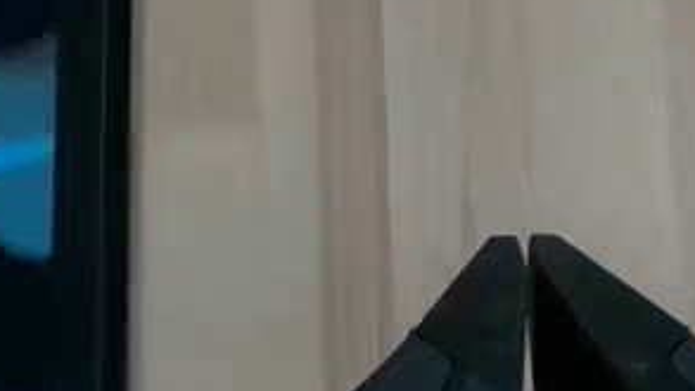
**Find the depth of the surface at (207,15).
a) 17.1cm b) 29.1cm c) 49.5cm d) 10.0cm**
b) 29.1cm

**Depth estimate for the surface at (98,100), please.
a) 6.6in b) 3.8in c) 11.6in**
c) 11.6in

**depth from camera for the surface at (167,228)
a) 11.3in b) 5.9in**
a) 11.3in

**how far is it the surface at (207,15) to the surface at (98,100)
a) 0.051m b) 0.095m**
a) 0.051m

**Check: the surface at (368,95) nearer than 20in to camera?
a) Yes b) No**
a) Yes

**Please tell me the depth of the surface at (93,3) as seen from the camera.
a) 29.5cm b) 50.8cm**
a) 29.5cm

